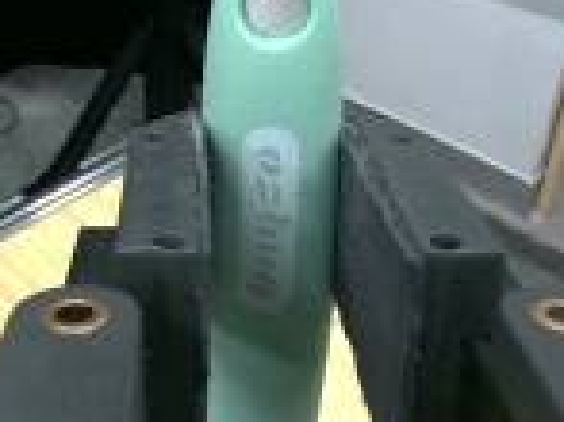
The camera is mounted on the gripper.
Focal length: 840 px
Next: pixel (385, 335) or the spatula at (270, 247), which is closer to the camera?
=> Pixel (385, 335)
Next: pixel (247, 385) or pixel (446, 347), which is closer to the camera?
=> Pixel (446, 347)
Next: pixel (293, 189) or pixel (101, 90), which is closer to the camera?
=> Pixel (293, 189)
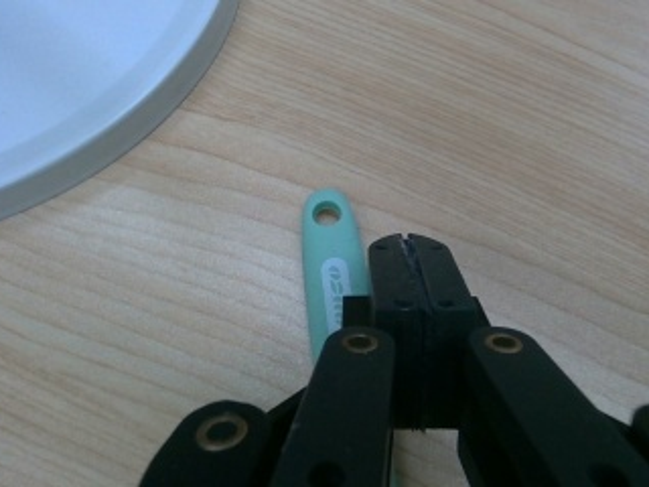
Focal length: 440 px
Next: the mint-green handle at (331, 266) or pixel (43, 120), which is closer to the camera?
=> The mint-green handle at (331, 266)
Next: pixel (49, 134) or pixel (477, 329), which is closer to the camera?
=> Pixel (477, 329)
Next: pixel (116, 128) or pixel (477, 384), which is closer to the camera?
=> Pixel (477, 384)
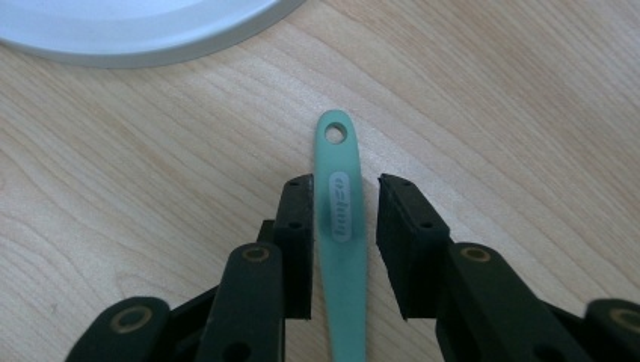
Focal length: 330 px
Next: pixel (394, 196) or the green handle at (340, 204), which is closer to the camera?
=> Pixel (394, 196)
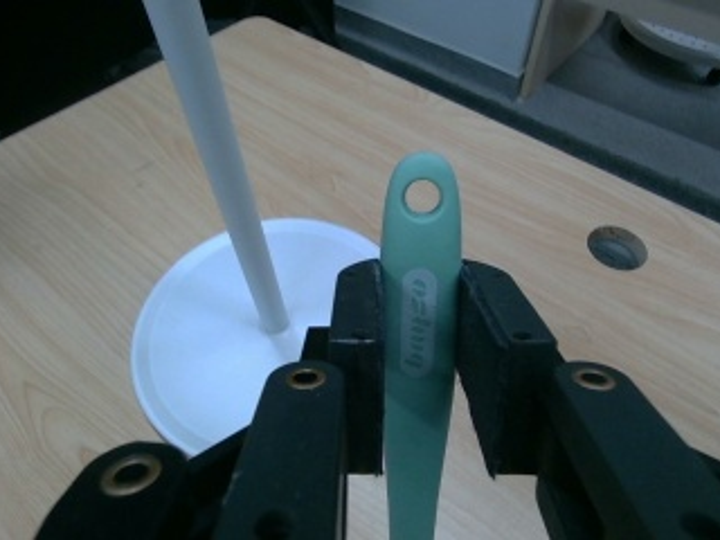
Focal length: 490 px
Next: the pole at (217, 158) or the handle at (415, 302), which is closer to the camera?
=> The handle
